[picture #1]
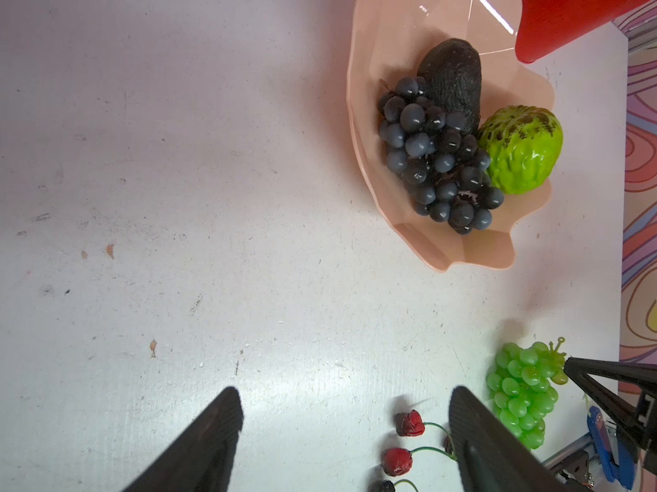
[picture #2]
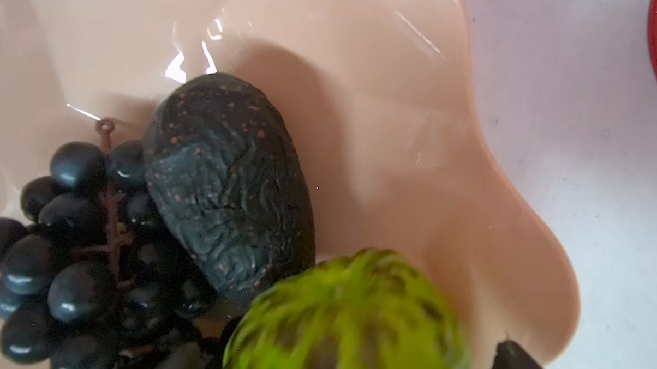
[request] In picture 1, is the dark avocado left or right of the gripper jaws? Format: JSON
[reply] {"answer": "right"}
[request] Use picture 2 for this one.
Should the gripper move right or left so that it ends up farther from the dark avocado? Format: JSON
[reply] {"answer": "right"}
